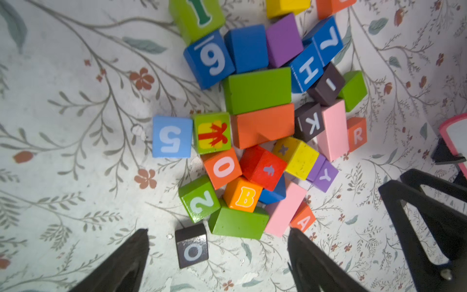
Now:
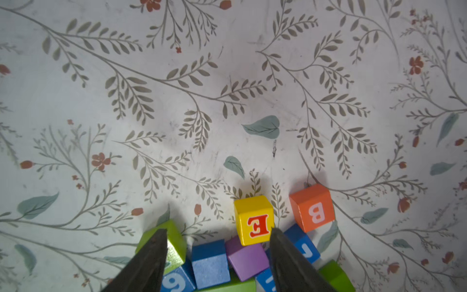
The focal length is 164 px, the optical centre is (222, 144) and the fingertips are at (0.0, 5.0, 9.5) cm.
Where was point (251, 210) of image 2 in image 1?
out of view
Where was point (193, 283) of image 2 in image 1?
[233, 63]
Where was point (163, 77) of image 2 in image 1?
out of view
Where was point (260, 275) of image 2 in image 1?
[295, 61]
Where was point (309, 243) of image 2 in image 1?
[336, 27]
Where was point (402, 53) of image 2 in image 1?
out of view
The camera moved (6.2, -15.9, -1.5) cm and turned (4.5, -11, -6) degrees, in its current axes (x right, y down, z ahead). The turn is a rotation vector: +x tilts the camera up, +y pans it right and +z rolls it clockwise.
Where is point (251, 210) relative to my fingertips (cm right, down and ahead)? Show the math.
Match in image 1: out of view, so can't triangulate
Depth ≈ 13.3 cm
Right of the camera ≈ 2.4 cm
Down from the camera ≈ 5.0 cm
Offset = (right, down, depth) - fingertips = (2.4, 5.0, 13.3) - (0.0, 5.0, 9.5) = (2.4, 0.0, 3.8) cm
Between the fingers? no
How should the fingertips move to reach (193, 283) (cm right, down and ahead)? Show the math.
Match in image 1: (233, 63)
Lens distortion: small
Without the rotation = (233, 63) rotated by (-4.5, 11, 6) degrees = (272, 79)
Disparity in y = 79 - 283 = -204 px
Pixels from centre = 79 - 144 = -65 px
Depth = (focal length × move down - pixels from centre × move ahead) / disparity = (164 × (-15.9) - (-65) × (-1.5)) / (-204) = (-2607.6 - 97.5) / (-204) = -2705.1 / (-204) = 13.3 cm
Right of the camera ≈ -2.3 cm
Down from the camera ≈ 10.6 cm
Offset = (right, down, depth) - fingertips = (-2.3, 10.6, 13.3) - (0.0, 5.0, 9.5) = (-2.3, 5.6, 3.8) cm
Between the fingers? no
